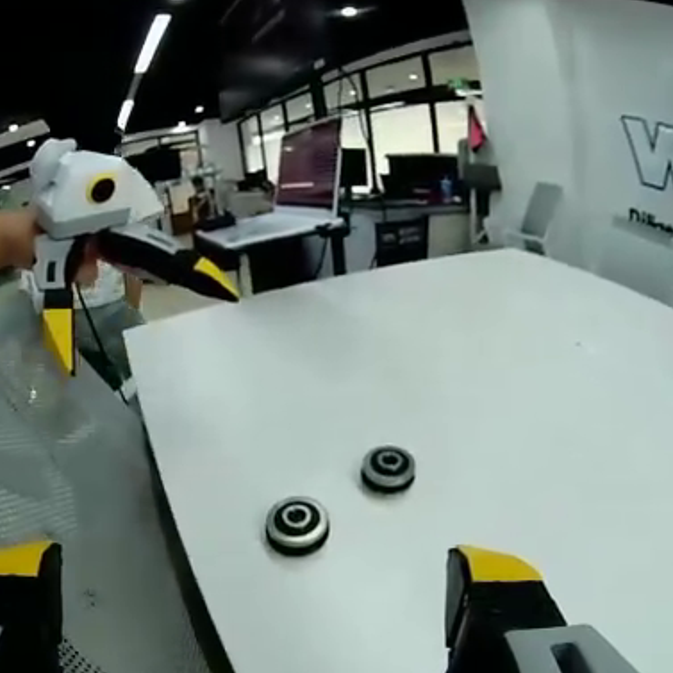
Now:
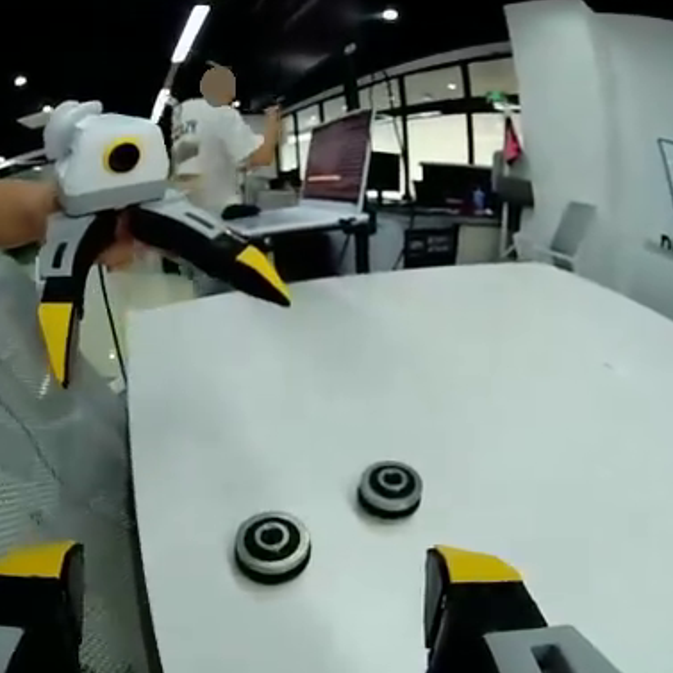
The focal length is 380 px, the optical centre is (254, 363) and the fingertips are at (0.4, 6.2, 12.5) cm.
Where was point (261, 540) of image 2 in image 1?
[288, 519]
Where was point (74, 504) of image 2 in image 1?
[96, 513]
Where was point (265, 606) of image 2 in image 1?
[297, 574]
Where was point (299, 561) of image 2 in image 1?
[320, 535]
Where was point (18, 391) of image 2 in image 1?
[40, 411]
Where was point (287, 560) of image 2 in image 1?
[310, 535]
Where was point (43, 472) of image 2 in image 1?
[65, 485]
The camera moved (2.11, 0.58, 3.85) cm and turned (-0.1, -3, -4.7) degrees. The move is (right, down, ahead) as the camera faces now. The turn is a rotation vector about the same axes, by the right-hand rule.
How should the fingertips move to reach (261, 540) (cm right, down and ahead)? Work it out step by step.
Match in image 1: (288, 519)
Lens distortion: large, but it has little effect on this depth
With the camera's turn undone = (288, 519) rotated by (0.1, 3, 4.7) degrees = (295, 522)
Parallax in x = 295 - 261 = 34 px
Pixels from centre = 295 - 254 = 41 px
Depth = (focal length * move right - pixels from centre * move ahead) / parallax = (380 * 2.11 - 41 * 3.85) / 34 = (801.8 - 157.85) / 34 = 643.95 / 34 = 18.9 cm
Right of the camera ~ 0.4 cm
Down from the camera ~ 9.5 cm
From the fingertips = (right, down, depth) - fingertips = (0.4, 9.5, 18.9) - (0.4, 6.2, 12.5) = (0.0, 3.3, 6.4) cm
Between the fingers? no
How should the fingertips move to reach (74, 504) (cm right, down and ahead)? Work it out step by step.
Match in image 1: (96, 513)
Lens distortion: too large to triangulate
Estimated depth ~ 21.9 cm
Right of the camera ~ -11.9 cm
Down from the camera ~ 9.3 cm
From the fingertips = (right, down, depth) - fingertips = (-11.9, 9.3, 21.9) - (0.4, 6.2, 12.5) = (-12.3, 3.1, 9.4) cm
Between the fingers? no
